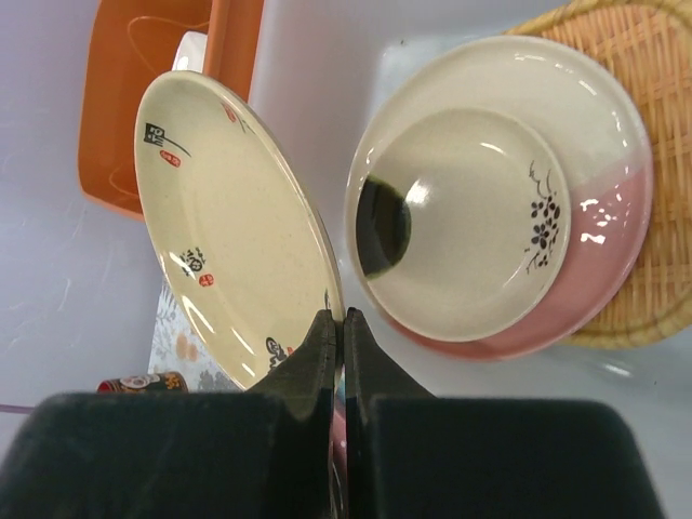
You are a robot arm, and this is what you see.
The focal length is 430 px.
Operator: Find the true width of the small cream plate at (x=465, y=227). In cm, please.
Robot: 16.0 cm
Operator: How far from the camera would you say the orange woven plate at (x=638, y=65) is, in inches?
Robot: 8.6 in
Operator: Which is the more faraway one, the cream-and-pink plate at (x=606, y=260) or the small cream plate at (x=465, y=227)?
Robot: the small cream plate
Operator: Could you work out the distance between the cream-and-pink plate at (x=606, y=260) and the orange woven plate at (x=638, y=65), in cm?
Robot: 10.2 cm
